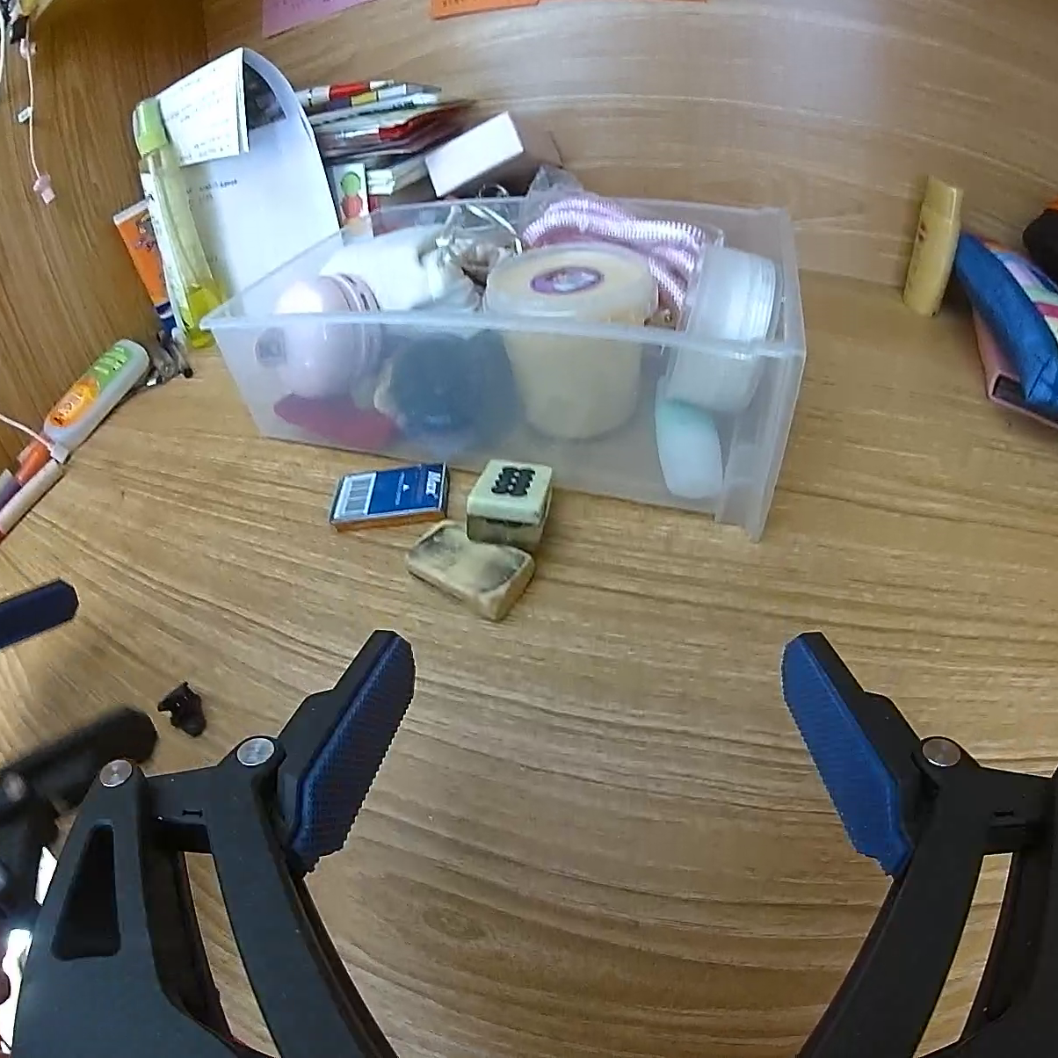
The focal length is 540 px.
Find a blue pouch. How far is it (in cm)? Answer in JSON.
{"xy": [1044, 338], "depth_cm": 19.8}
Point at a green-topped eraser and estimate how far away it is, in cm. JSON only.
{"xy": [510, 503], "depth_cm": 17.8}
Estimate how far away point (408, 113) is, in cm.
27.3
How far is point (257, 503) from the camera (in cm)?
21.7
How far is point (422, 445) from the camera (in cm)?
21.9
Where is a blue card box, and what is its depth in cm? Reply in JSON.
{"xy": [389, 494], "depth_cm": 20.8}
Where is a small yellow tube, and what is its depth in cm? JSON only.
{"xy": [934, 246], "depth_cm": 28.9}
